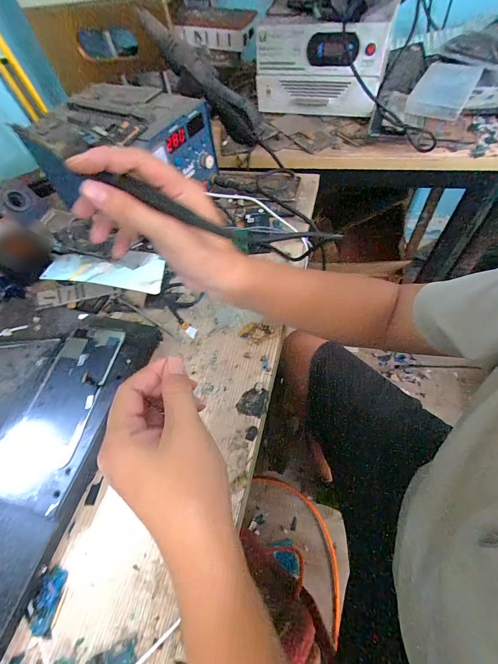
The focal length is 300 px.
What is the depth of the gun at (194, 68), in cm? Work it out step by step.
Edge pixels: (142, 8), (258, 141)
Real size ≈ 27.7 cm
Size in pixels = √((258 − 142)² + (141 − 8)²) = 176 px
Depth = focal length × real size / size in pixels = 300 × 27.7 / 176 = 47.2 cm
